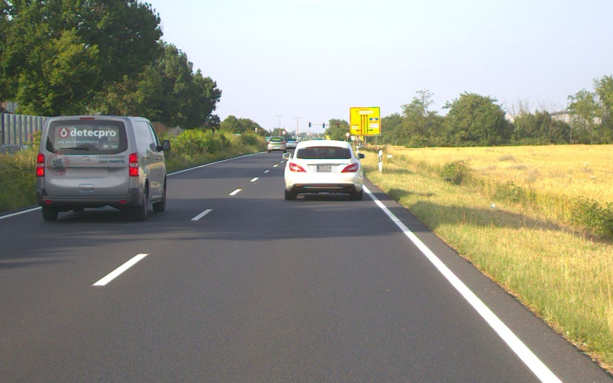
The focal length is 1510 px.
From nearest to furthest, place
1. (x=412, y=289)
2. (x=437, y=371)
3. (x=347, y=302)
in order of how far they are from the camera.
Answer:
(x=437, y=371) < (x=347, y=302) < (x=412, y=289)

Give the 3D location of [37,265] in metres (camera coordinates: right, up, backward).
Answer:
(-3.08, -0.83, -17.32)

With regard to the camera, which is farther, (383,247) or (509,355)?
(383,247)

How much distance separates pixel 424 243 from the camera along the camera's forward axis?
2091cm

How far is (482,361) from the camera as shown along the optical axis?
33.6 feet

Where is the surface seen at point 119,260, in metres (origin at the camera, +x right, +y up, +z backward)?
(-2.25, -0.83, -18.14)

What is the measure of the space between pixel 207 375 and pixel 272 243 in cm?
1123

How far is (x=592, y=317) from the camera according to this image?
11.8 meters

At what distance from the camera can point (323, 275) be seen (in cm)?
1599

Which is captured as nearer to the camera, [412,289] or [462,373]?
[462,373]

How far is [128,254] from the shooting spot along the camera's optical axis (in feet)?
62.1

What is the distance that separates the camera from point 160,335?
11507mm

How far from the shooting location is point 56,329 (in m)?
11.6

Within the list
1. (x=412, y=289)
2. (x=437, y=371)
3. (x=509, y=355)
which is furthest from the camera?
(x=412, y=289)

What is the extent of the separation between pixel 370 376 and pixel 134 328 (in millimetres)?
2946

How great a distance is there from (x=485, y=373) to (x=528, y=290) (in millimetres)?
5108

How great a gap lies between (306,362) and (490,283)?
5697 mm

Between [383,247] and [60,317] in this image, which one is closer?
[60,317]

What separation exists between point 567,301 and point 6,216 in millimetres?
16083

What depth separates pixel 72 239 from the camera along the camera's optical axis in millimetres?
21701

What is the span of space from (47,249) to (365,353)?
9.98 meters

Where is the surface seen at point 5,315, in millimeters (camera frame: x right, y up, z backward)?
(-2514, -1033, -12673)

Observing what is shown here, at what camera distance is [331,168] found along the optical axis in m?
34.3
